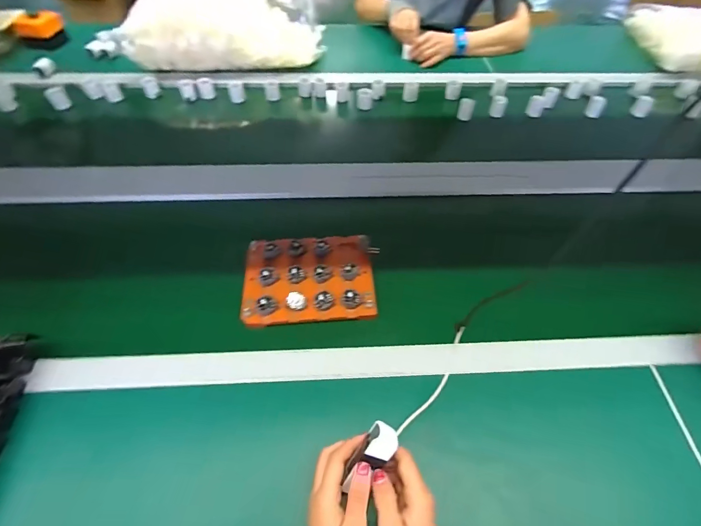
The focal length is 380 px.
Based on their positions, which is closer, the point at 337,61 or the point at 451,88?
the point at 451,88

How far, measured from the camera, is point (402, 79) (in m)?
0.905

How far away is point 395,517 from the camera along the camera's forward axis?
0.343m

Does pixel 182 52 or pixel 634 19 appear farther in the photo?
pixel 634 19

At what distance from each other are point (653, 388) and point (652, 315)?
1.569 ft

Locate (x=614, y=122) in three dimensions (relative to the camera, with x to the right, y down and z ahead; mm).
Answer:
(641, -340, 893)

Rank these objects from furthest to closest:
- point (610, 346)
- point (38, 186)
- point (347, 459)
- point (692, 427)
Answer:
point (38, 186) > point (610, 346) > point (692, 427) > point (347, 459)

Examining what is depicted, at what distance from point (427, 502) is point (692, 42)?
120.8cm

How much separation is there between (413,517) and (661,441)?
34.3 centimetres

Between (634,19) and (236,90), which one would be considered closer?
(236,90)

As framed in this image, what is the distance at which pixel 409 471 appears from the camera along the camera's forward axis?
0.366 meters

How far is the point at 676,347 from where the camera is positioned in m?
0.495

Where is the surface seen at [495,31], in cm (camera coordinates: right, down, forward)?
(37.8, -59.8, 95.8)

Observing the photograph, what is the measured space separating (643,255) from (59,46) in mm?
1561

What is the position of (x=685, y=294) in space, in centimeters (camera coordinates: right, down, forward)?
(75.9, 7.2, 83.2)

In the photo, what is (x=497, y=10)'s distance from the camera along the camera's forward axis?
39.27 inches

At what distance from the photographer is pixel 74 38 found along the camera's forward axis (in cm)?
102.3

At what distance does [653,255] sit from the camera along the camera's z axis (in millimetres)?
846

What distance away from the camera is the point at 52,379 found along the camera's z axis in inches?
18.98

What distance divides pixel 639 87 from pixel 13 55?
154.5 centimetres

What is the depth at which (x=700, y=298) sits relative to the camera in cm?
82.7

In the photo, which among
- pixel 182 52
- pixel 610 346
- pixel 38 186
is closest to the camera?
pixel 610 346
